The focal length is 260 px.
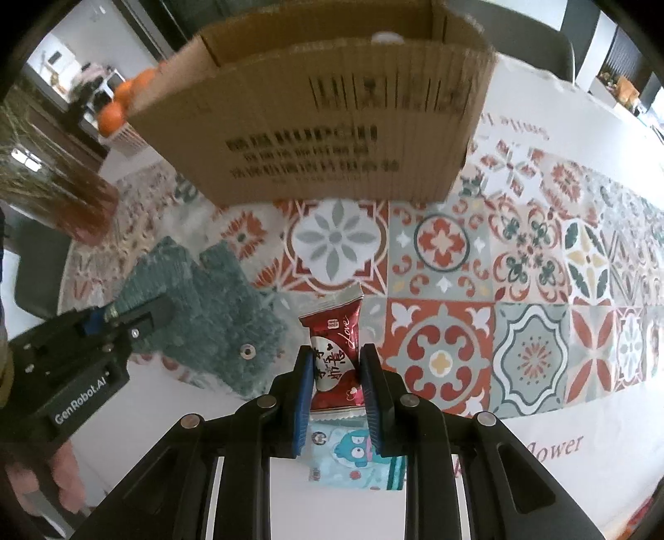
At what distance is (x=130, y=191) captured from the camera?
0.301 metres

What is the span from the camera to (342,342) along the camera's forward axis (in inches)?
4.42

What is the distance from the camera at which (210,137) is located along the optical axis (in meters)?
0.139

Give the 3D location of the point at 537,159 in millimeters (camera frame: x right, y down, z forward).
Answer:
(240, -151, 205)

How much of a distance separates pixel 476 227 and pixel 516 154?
5.03 inches

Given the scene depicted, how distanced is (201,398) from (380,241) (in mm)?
221

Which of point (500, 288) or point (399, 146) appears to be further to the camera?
point (500, 288)

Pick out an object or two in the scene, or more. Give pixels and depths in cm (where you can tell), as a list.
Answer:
- box [316,125]: 13.2 cm
- plush [216,308]
- light blue packet [353,457]: 15.1 cm
- red snack packet [336,345]: 11.2 cm

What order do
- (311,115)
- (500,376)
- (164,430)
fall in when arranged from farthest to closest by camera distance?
(164,430)
(500,376)
(311,115)

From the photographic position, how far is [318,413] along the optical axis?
11.8 cm

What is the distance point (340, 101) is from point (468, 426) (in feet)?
0.514

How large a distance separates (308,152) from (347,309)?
114mm

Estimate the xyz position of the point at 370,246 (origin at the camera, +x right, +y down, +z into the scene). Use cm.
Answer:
(2.9, -3.4, 21.2)

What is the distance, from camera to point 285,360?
202mm

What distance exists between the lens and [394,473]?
14.3 centimetres

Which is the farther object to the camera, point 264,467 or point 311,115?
point 311,115

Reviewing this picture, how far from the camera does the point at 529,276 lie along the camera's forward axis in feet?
0.599

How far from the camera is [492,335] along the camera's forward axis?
0.179 meters
